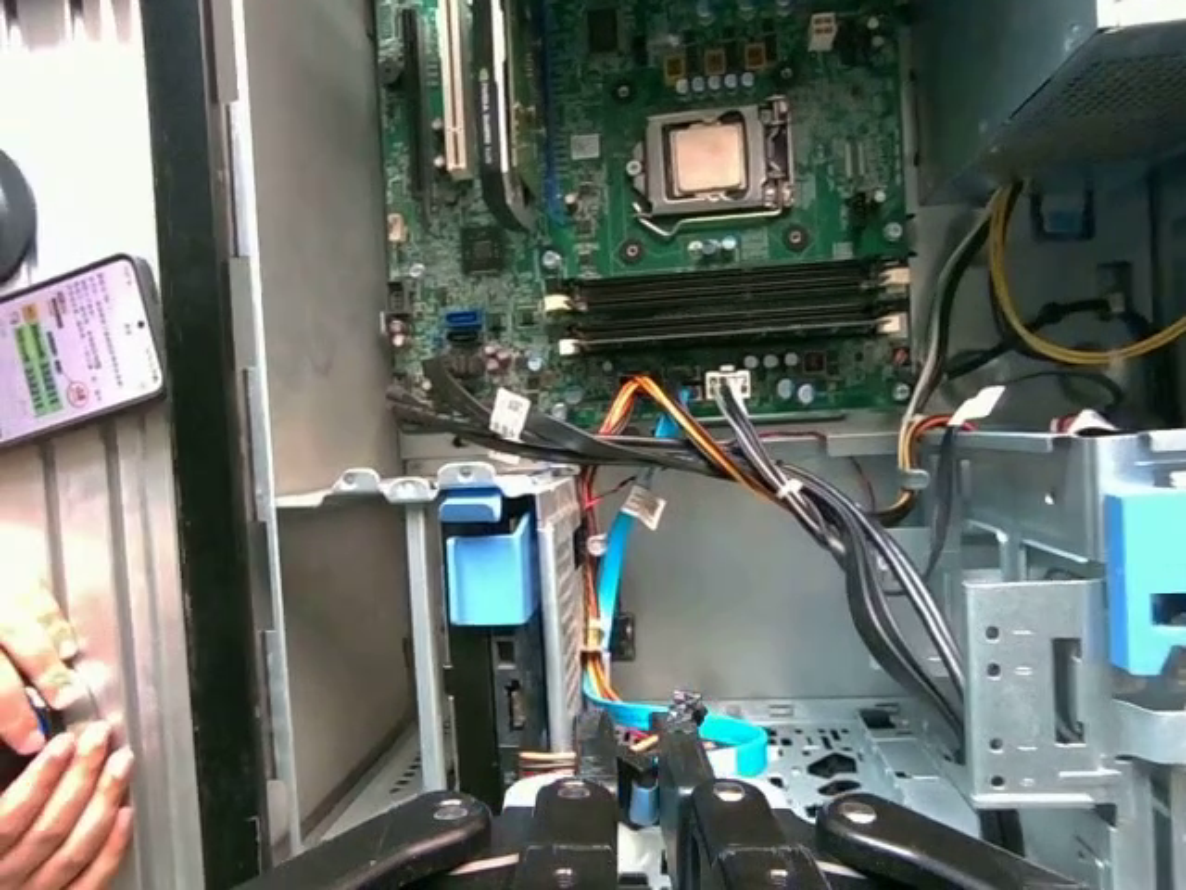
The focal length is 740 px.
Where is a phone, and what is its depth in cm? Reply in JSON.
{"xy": [73, 351], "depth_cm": 38.7}
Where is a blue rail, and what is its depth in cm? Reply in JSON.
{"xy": [490, 566], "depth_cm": 21.4}
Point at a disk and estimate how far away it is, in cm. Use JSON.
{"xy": [504, 701], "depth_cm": 21.9}
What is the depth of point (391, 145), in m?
0.357
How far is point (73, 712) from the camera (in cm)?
39.9
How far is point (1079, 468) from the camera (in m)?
0.196
